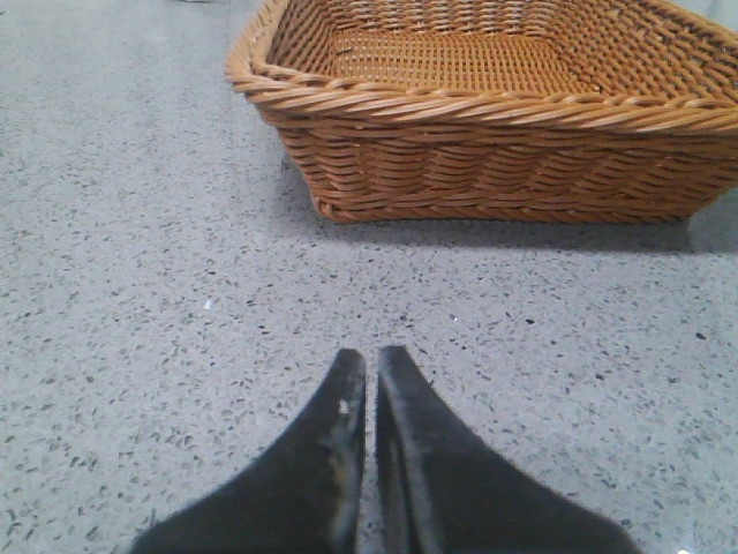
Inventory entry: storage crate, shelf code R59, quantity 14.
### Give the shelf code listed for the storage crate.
The shelf code is R59.

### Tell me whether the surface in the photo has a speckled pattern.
Yes, the surface is speckled.

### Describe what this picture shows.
A brown woven basket sits on a speckled grey surface, with the dark, blurry fingers of a gripper at the bottom of the view.

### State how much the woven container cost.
Can't tell from the photo.

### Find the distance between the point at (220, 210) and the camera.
10.0 inches.

